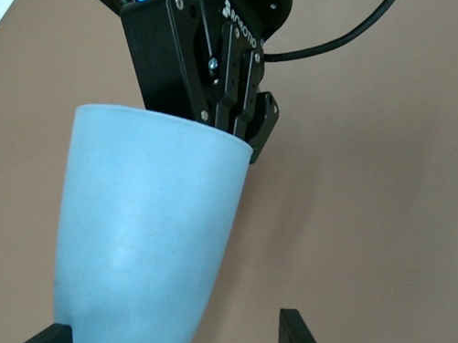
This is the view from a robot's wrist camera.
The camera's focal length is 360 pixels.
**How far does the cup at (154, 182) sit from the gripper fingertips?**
74 mm.

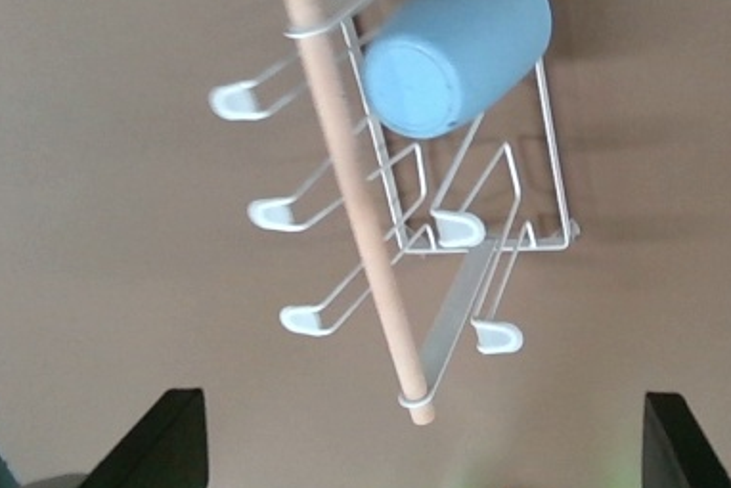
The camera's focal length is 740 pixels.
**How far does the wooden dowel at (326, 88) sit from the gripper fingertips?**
201 mm.

